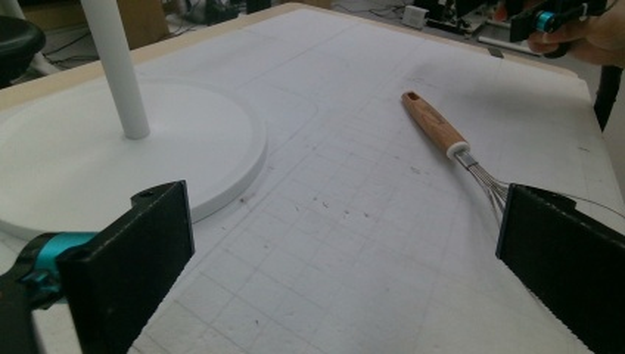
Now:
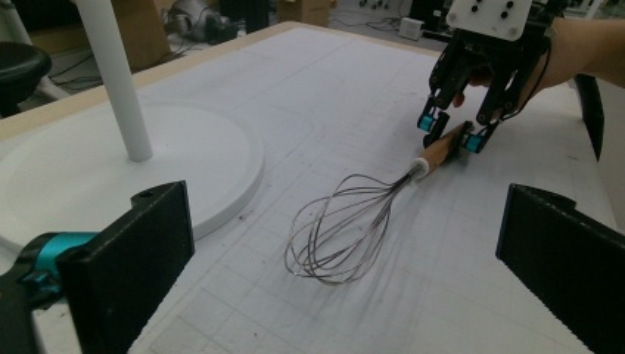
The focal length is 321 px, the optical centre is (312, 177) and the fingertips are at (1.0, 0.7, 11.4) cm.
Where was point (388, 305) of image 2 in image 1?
[395, 295]
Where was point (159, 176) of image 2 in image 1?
[157, 155]
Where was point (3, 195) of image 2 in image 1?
out of view
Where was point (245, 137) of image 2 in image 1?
[247, 118]
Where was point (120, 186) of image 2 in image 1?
[115, 164]
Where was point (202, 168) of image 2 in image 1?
[202, 149]
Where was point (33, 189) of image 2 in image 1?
[23, 165]
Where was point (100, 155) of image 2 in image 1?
[95, 132]
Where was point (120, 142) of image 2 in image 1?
[115, 119]
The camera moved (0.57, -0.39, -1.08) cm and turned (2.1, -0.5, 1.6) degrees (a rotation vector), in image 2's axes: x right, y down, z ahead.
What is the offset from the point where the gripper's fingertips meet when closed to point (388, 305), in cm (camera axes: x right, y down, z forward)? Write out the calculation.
Same point in image 1: (395, 295)
Lens distortion: small
With the camera's turn undone = (395, 295) rotated by (-2.1, 0.5, -1.6) degrees = (403, 306)
Disparity in x = 403 - 388 = 15 px
Pixels from centre = 403 - 312 = 91 px
Depth = (focal length · move right - pixels from centre · move ahead) / disparity = (321 · 0.57 - 91 · (-1.08)) / 15 = (182.97 - (-98.28)) / 15 = 281.25 / 15 = 18.8 cm
Right of the camera = (x - centre x) · depth / focal length = (388 - 312) · 18.8 / 321 = 4.5 cm
Down from the camera = (y - centre y) · depth / focal length = (305 - 177) · 18.8 / 321 = 7.5 cm
Offset = (right, down, depth) - fingertips = (4.5, 7.5, 18.8) - (1.0, 0.7, 11.4) = (3.5, 6.8, 7.4) cm
Between the fingers? no
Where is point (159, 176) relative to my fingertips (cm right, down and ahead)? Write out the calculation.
Same point in image 1: (157, 155)
Lens distortion: small
With the camera's turn undone = (157, 155) rotated by (-2.1, 0.5, -1.6) degrees = (160, 171)
Disparity in y = 171 - 176 = -5 px, too small to triangulate
Depth by eye ≈ 25.4 cm
Right of the camera = (x - centre x) · depth / focal length = (159 - 312) · 25.4 / 321 = -12.1 cm
Down from the camera = (y - centre y) · depth / focal length = (176 - 177) · 25.4 / 321 = -0.1 cm
Offset = (right, down, depth) - fingertips = (-12.1, -0.1, 25.4) - (1.0, 0.7, 11.4) = (-13.1, -0.8, 14.0) cm
Between the fingers? no
